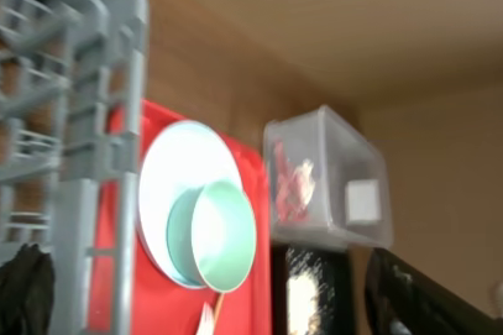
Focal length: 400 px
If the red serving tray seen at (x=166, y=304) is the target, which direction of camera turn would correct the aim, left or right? left
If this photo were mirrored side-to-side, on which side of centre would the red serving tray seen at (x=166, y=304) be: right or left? right
